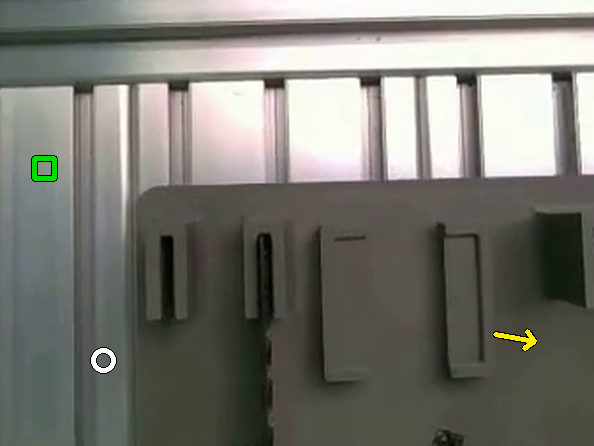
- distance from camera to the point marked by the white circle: 11.2 inches
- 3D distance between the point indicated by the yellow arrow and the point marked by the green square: 8.2 inches
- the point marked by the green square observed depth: 11.1 inches
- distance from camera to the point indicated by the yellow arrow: 11.1 inches
